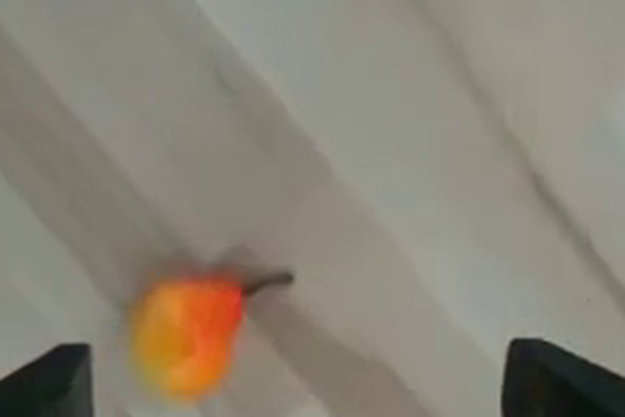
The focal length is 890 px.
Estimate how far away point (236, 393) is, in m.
0.249
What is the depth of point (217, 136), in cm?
23.7
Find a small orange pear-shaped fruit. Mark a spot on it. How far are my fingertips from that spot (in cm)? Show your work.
Where the fingertips would meet: at (323, 389), depth ≈ 10.9 cm
Small orange pear-shaped fruit: at (190, 331), depth ≈ 21.9 cm
Ahead = object depth - fingertip depth = 21.9 - 10.9 = 11.0 cm
Right of the fingertips ≈ -2.2 cm
Down from the fingertips ≈ 0.4 cm
Total distance = sqrt(ahead^2 + right^2 + down^2) = sqrt(11.0^2 + (-2.2)^2 + 0.4^2) = 11.2 cm
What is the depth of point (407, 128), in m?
0.236
